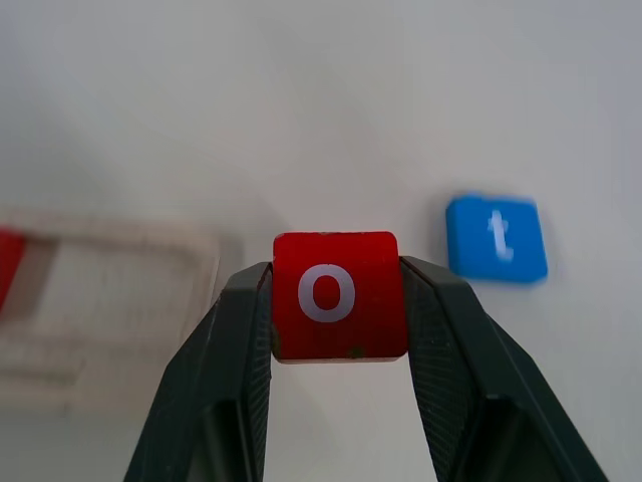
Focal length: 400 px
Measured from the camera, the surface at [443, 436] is 6.9 cm away.
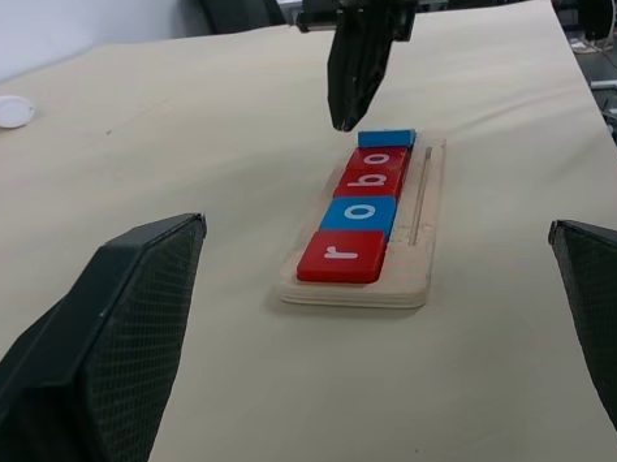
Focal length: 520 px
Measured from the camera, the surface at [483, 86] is 41.0 cm away.
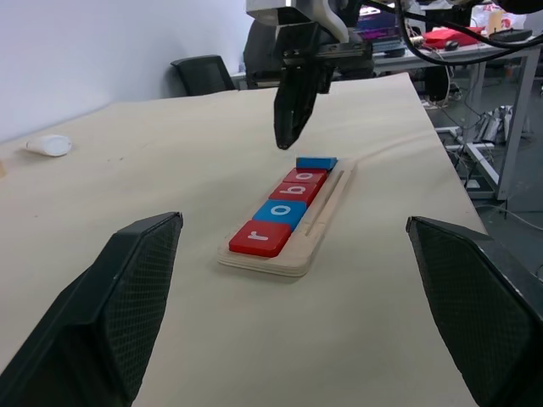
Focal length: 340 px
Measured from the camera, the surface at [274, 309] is 17.4 cm away.
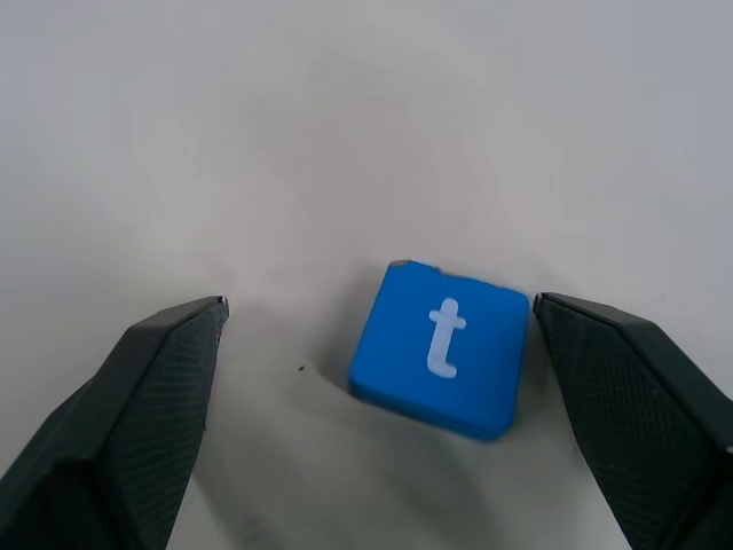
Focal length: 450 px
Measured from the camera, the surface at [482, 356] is 9.4 cm away.
